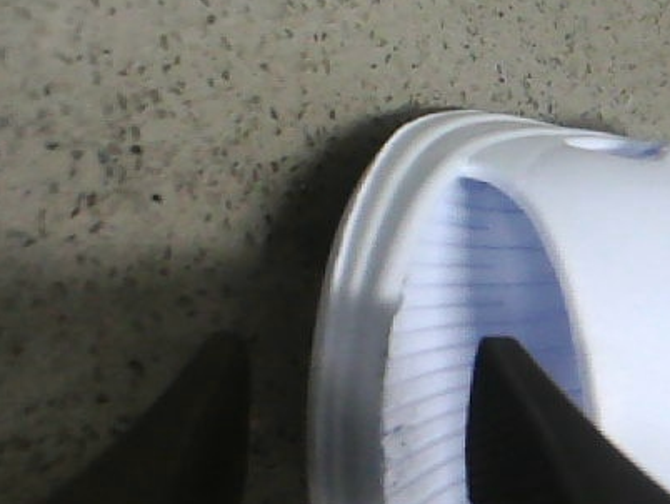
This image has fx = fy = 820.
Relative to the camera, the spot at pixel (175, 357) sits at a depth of 15 centimetres.
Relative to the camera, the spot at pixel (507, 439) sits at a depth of 10 centimetres.
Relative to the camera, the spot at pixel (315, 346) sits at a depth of 14 centimetres.
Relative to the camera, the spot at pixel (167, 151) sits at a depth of 15 centimetres.
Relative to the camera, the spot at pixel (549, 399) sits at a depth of 10 centimetres.
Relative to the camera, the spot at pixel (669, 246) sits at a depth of 16 centimetres.
